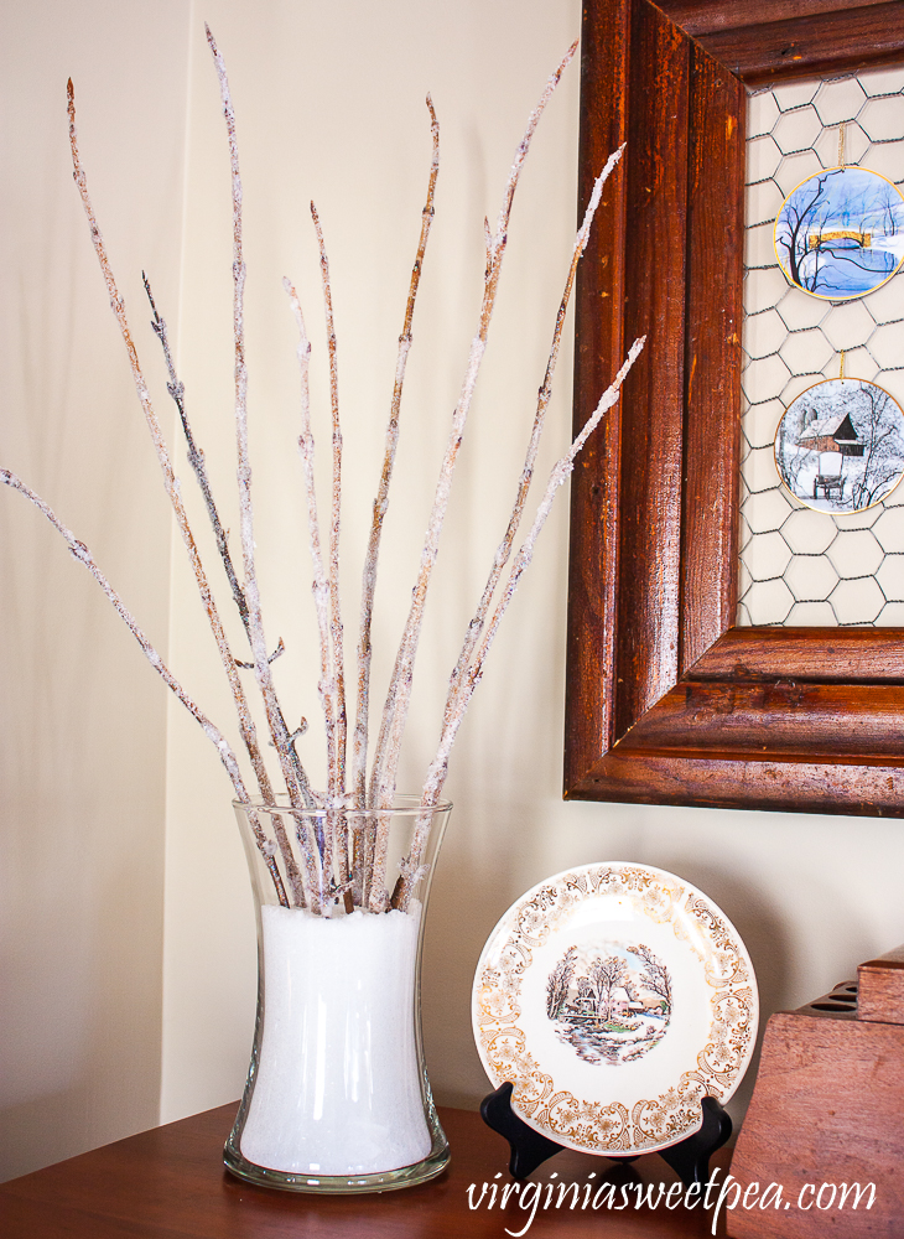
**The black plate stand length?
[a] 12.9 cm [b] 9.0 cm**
[a]

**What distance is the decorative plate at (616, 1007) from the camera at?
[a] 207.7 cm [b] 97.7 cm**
[b]

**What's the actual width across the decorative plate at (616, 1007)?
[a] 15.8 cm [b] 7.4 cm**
[a]

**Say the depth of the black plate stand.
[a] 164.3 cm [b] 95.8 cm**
[b]

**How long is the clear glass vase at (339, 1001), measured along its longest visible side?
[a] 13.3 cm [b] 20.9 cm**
[b]

